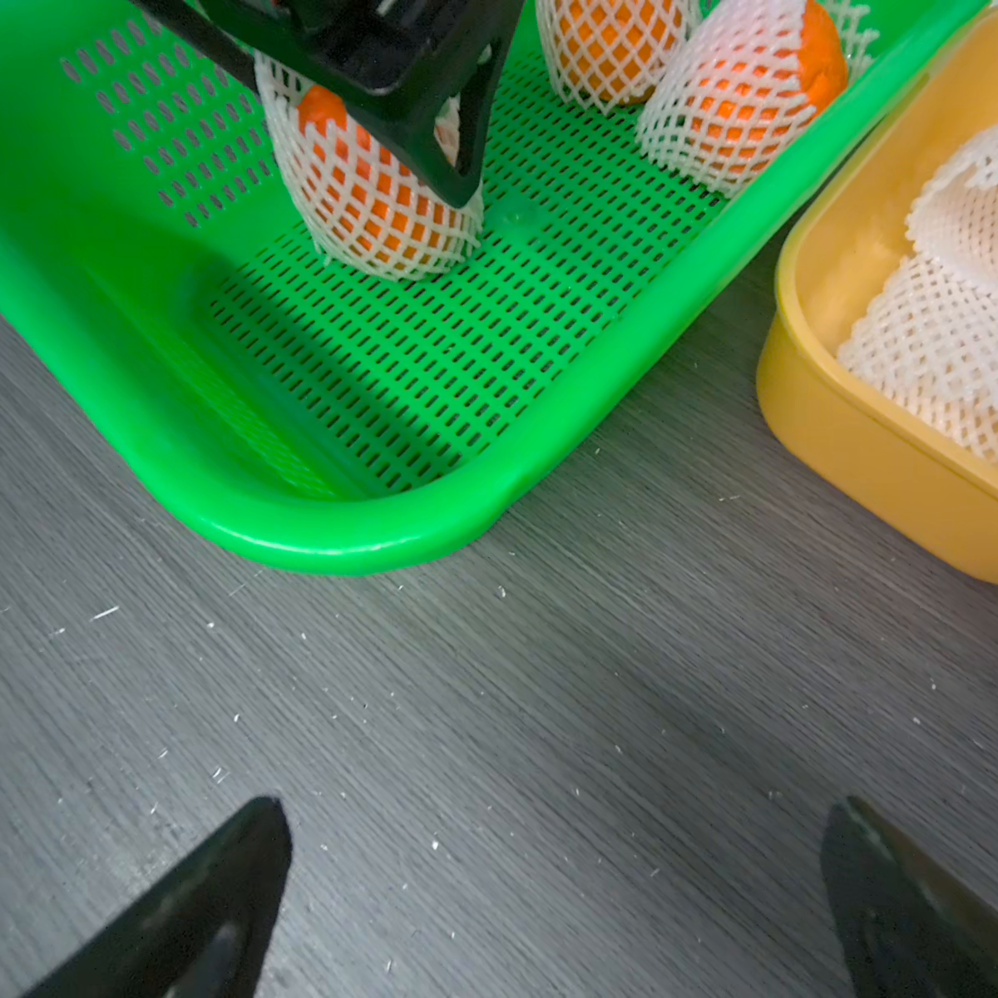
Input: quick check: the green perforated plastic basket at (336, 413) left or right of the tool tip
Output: Looks like left.
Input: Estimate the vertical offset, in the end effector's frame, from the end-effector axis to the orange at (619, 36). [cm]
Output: It's 15.7 centimeters up in the gripper's frame.
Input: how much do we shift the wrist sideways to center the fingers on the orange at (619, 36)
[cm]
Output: For the orange at (619, 36): 2.4 centimeters right.
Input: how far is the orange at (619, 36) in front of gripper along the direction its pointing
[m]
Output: About 0.277 meters, forward only.
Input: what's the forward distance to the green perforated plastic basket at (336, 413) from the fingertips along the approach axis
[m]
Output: 0.173 meters forward.
